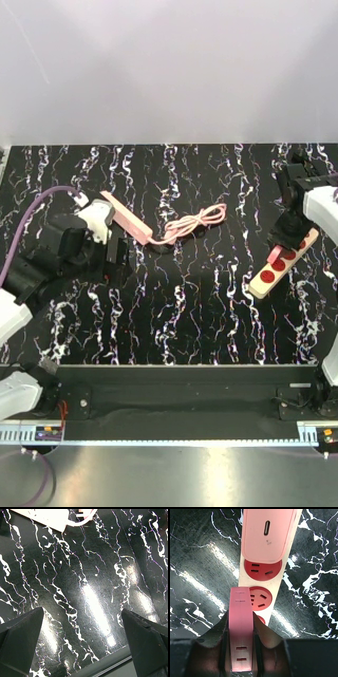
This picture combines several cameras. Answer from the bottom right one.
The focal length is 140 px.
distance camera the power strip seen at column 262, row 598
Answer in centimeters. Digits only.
16.8
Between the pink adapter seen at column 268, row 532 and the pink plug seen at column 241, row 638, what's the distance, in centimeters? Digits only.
7.1
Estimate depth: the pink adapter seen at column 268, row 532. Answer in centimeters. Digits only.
8.3
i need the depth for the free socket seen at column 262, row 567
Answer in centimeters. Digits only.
14.4
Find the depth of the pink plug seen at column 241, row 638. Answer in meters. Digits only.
0.100
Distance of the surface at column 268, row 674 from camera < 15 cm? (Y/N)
Y
